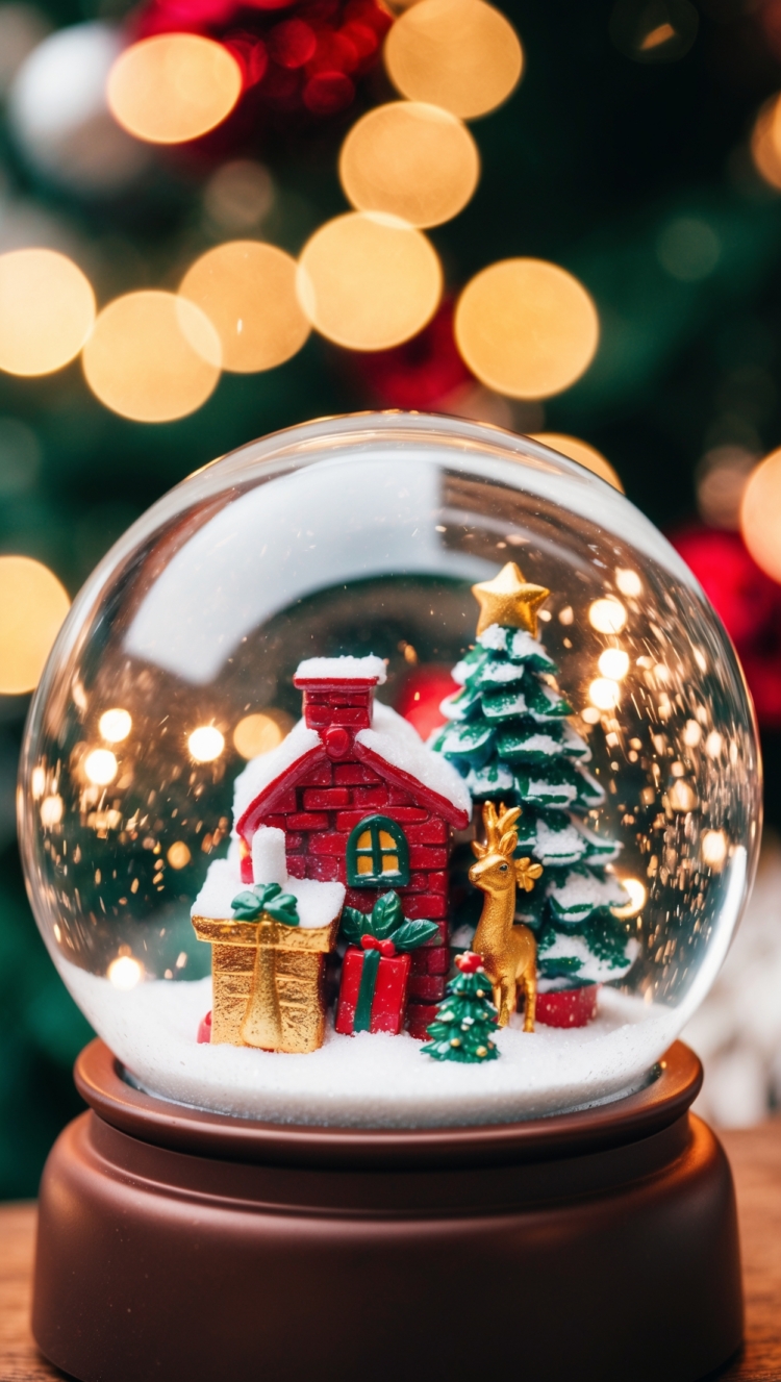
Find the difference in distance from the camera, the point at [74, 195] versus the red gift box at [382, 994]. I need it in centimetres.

Around 10.2 centimeters.

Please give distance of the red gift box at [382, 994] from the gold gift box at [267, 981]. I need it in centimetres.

Around 1.6 centimeters.

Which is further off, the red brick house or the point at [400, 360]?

The point at [400, 360].

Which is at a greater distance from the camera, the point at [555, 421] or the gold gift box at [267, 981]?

The point at [555, 421].

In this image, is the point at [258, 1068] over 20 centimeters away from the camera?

Yes.

